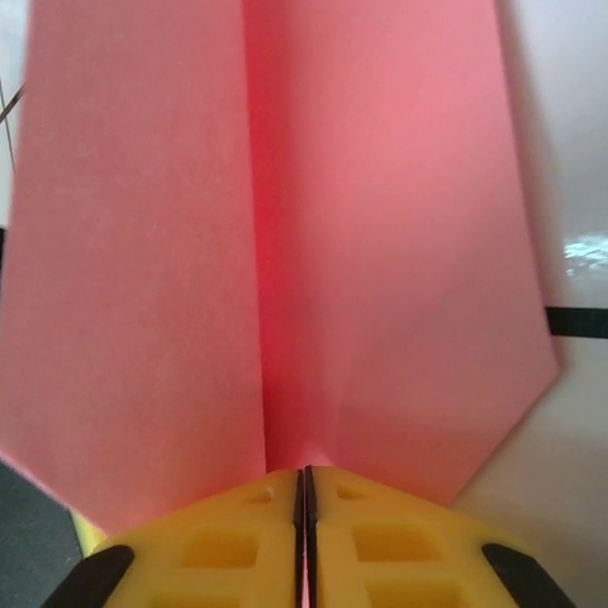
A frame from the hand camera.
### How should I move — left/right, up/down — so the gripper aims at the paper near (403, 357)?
right: 0.017 meters; up: 0.027 meters

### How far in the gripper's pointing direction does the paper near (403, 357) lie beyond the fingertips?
~0.005 meters

